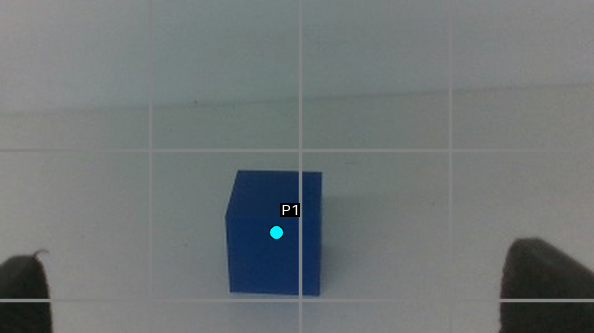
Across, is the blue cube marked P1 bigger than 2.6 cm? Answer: yes
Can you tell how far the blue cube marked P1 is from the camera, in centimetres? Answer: 39.5 cm
